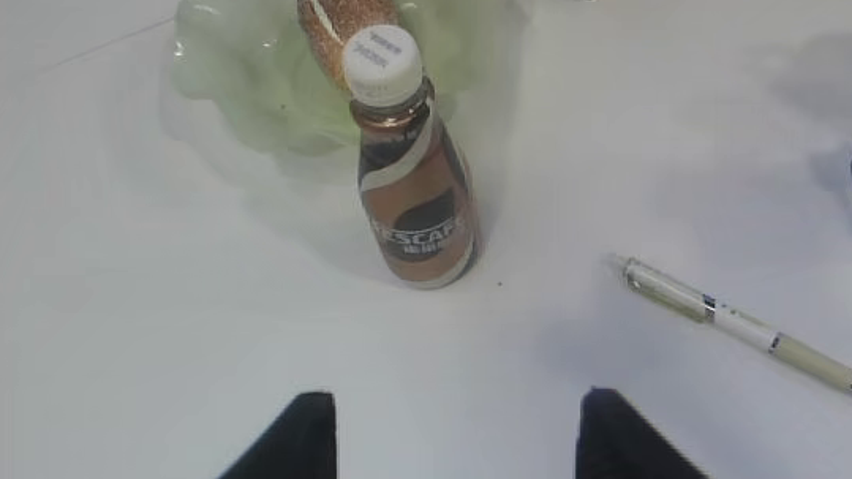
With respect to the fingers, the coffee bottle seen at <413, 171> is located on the left.
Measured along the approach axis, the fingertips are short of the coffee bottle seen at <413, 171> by 9.5 inches.
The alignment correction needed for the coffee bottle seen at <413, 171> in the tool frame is 0.7 inches left and 1.0 inches down.
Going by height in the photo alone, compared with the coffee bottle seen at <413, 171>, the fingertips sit lower.
